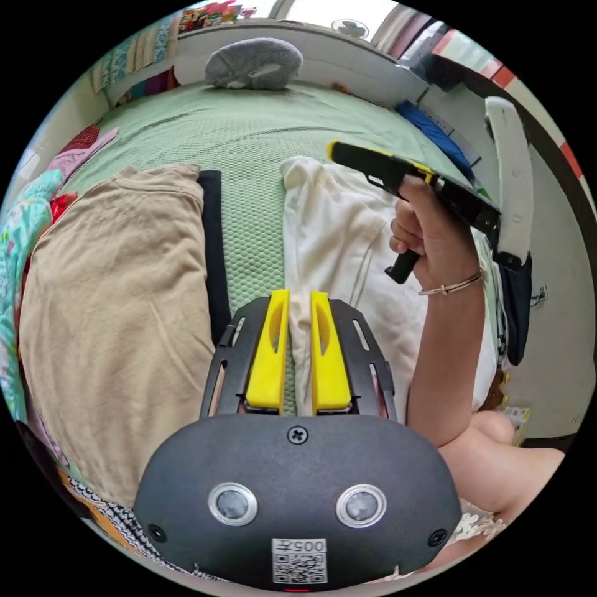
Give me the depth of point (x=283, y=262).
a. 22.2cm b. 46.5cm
a. 22.2cm
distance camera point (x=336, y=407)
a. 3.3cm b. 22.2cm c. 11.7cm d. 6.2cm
d. 6.2cm
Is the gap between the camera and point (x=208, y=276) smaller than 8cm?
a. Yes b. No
b. No
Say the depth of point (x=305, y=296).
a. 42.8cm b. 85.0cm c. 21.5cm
c. 21.5cm
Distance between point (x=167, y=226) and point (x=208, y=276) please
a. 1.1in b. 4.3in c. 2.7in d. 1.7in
c. 2.7in
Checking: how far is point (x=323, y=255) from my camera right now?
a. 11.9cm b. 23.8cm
b. 23.8cm
